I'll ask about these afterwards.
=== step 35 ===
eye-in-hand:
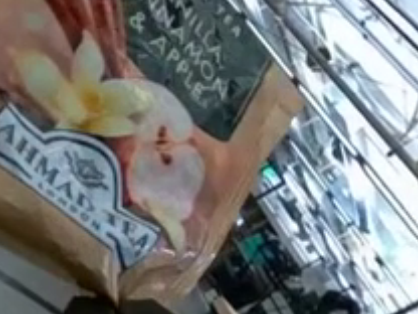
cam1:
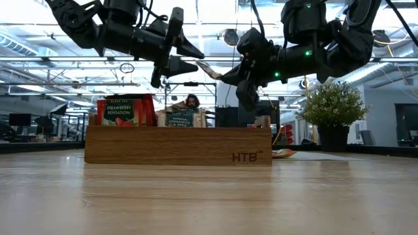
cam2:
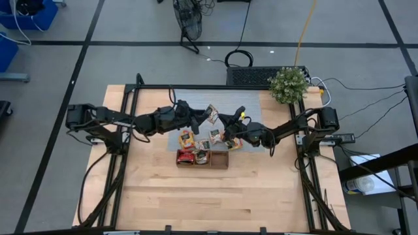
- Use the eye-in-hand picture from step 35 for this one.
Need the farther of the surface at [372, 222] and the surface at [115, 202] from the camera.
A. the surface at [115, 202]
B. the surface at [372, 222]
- B.
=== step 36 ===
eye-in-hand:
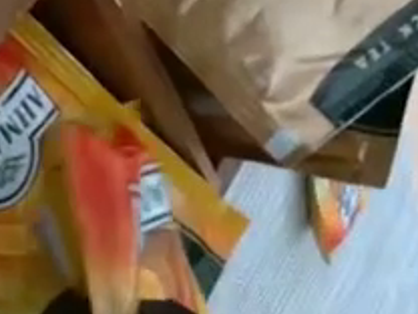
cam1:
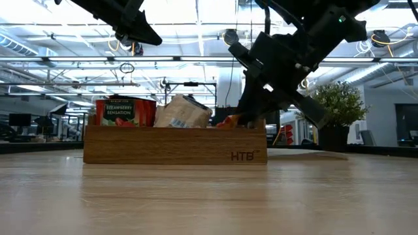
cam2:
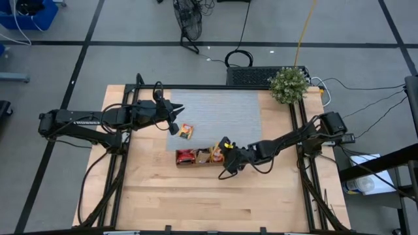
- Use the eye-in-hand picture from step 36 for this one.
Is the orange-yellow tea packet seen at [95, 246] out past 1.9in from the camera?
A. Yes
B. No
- A.
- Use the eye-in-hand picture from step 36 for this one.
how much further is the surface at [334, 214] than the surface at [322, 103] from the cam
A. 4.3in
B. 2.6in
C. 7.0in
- C.
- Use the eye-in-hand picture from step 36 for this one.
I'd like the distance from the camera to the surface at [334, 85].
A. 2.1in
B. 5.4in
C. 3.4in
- B.
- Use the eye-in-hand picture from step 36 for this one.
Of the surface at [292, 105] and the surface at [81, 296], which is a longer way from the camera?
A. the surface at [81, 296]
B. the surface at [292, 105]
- B.
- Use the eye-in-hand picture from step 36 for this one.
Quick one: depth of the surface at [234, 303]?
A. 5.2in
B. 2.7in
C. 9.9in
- C.
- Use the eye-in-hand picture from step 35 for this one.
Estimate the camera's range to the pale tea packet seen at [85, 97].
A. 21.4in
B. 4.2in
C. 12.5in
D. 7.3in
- B.
